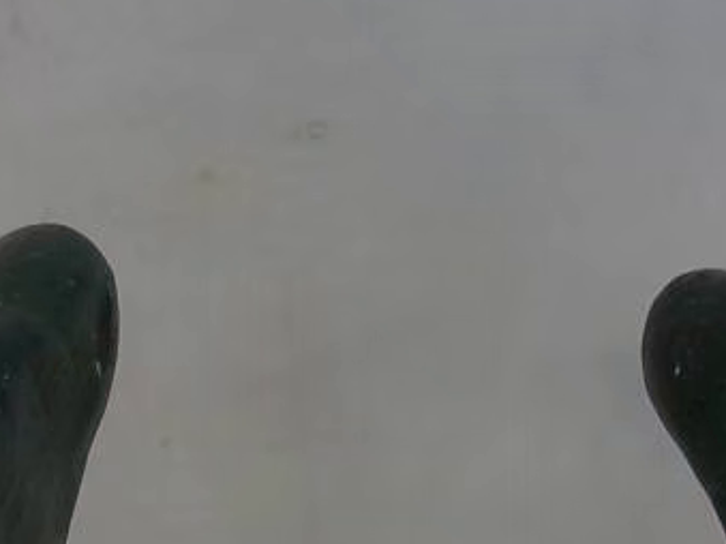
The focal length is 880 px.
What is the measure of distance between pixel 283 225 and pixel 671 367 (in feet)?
1.622

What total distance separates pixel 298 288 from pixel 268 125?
12.2 cm

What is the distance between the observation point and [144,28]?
1.680ft

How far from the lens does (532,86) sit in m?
0.547

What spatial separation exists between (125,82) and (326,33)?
12.7 centimetres

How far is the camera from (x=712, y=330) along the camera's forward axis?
9.4 centimetres

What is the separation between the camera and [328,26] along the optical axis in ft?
1.703

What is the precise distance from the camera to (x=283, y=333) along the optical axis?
63.0 centimetres

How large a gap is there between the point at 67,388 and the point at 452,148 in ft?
1.630

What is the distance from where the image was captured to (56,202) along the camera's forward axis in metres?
0.566

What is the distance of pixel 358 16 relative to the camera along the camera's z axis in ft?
1.695

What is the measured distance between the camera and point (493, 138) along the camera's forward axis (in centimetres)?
56.3

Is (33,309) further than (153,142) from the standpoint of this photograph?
No

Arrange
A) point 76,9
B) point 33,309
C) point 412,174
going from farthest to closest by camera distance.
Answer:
point 412,174
point 76,9
point 33,309

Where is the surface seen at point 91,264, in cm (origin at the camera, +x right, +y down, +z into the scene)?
(-3.1, -0.1, 9.8)

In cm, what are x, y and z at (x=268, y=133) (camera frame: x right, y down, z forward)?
(-6.0, -8.8, 55.2)

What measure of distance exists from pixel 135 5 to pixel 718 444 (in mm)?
480

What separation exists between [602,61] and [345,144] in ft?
0.551

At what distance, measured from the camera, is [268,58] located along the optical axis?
52.7 centimetres

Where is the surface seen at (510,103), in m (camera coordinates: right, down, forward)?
(0.093, -0.106, 0.552)

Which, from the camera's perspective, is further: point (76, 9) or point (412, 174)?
point (412, 174)

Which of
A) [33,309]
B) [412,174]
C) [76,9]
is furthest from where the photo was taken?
[412,174]
